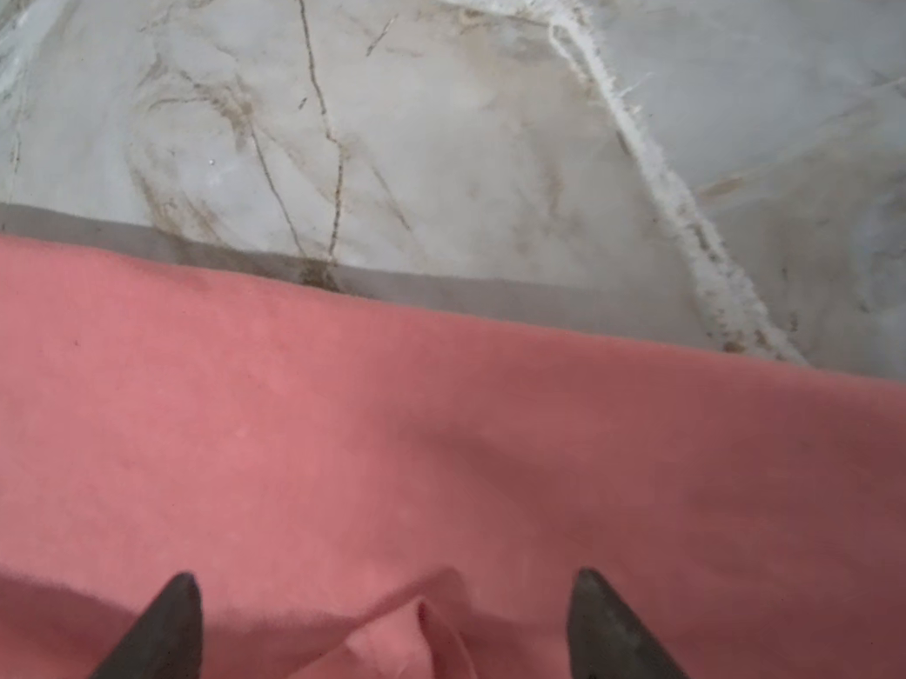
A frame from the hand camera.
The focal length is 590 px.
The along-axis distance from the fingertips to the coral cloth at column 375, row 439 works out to 1.9 inches.
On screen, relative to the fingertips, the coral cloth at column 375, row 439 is higher.
